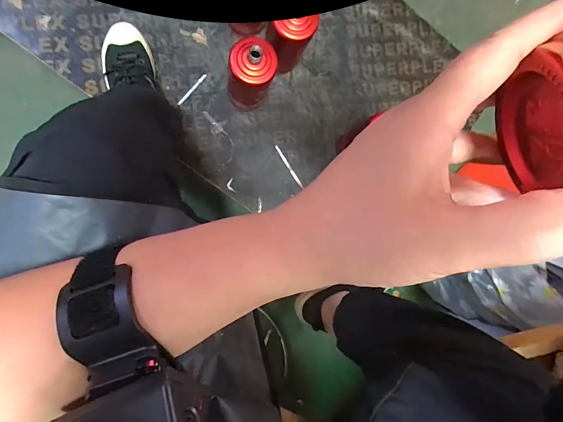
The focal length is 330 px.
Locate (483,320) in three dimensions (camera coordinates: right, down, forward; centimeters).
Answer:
(47.8, 26.2, 82.6)

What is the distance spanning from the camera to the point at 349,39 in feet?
2.511

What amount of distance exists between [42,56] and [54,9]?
10.6 cm

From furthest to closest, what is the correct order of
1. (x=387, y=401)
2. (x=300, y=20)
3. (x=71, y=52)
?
(x=71, y=52), (x=300, y=20), (x=387, y=401)

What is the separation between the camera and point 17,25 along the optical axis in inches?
24.32

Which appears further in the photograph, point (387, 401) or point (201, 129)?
point (201, 129)

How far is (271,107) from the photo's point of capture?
28.99 inches

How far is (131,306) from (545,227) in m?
0.161

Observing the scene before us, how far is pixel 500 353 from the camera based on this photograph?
0.345 m

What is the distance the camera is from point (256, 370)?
16.37 inches

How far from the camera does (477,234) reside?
0.393 ft

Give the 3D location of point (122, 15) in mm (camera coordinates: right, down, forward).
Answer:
(-330, -404, 672)

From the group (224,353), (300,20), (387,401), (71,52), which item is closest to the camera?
(387,401)

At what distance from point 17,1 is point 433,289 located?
1.146 meters

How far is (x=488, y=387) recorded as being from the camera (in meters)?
0.295

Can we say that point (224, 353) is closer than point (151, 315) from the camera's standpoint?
No

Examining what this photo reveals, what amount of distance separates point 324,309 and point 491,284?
1.099 feet

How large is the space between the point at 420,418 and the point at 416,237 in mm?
239

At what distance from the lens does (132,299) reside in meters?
0.149

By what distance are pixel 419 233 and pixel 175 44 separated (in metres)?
0.727

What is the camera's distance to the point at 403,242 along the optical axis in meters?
0.128

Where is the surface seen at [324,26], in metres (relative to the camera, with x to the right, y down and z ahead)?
(0.094, -0.417, 0.765)
